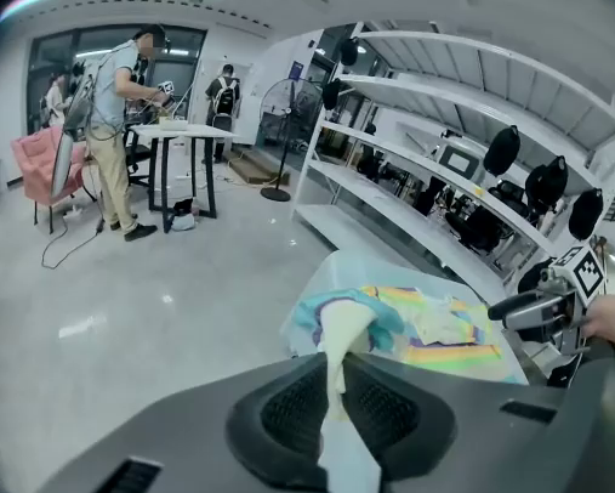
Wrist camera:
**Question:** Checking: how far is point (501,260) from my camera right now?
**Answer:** 2.455 metres.

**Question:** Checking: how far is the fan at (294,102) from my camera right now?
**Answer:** 1.808 metres.

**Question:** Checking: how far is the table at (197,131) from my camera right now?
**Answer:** 1.159 metres.

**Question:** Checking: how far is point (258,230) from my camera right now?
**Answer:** 1.716 metres.

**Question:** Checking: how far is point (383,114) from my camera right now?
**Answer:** 5.368 metres.

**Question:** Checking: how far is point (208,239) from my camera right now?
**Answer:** 1.424 metres.

